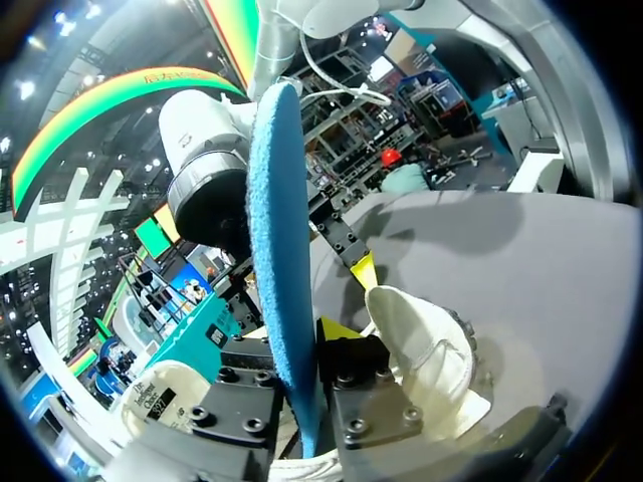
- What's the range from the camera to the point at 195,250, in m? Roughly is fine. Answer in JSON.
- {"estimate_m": 5.93}
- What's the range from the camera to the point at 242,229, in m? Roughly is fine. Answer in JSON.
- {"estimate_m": 0.16}
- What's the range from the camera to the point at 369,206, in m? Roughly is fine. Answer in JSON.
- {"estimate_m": 0.73}
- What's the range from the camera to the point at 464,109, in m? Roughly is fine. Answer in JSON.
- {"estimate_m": 2.48}
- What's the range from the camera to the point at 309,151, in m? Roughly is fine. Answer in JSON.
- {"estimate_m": 2.23}
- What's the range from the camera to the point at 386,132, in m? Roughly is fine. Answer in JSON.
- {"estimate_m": 2.28}
